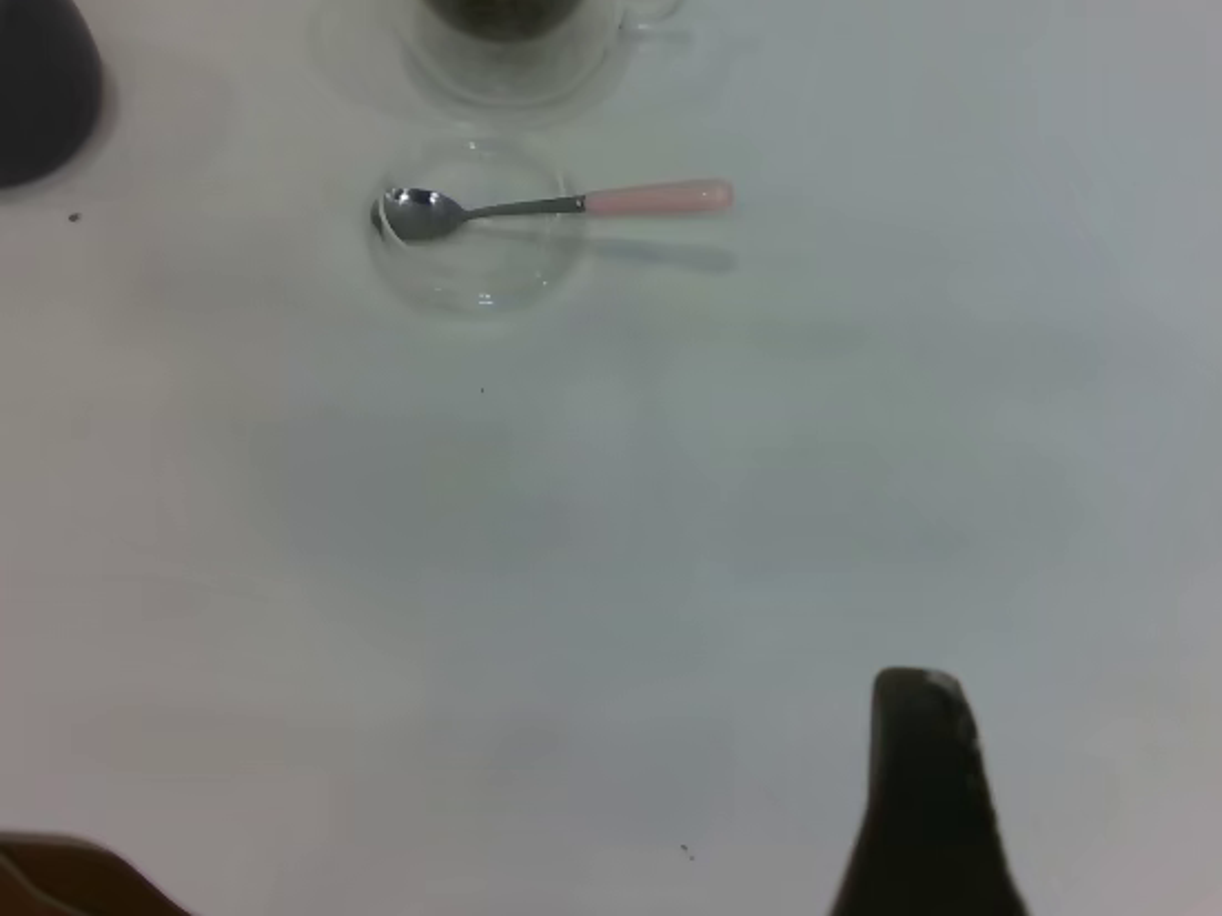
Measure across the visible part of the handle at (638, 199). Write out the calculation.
Real size ≈ 6.0 cm
Edge pixels: (586, 202), (732, 194)
Size in the image = √((732 − 586)² + (202 − 194)²) = 146 px
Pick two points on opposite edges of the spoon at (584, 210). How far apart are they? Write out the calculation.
Real size ≈ 14.4 cm
Edge pixels: (371, 217), (728, 206)
Size in the image = √((728 − 371)² + (217 − 206)²) = 357 px
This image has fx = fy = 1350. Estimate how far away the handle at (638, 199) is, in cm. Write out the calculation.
Distance = focal length × real size / size in the image = 1350 × 6.0 / 146 = 55.5 cm
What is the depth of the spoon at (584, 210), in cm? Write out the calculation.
Distance = focal length × real size / size in the image = 1350 × 14.4 / 357 = 54.5 cm
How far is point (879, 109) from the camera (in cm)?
58.4
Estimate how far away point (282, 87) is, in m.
0.575
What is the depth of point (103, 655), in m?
0.457
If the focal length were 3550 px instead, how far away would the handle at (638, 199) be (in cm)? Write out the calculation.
Distance = focal length × real size / size in the image = 3550 × 6.0 / 146 = 145.9 cm
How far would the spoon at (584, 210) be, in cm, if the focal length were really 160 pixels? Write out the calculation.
Distance = focal length × real size / size in the image = 160 × 14.4 / 357 = 6.5 cm
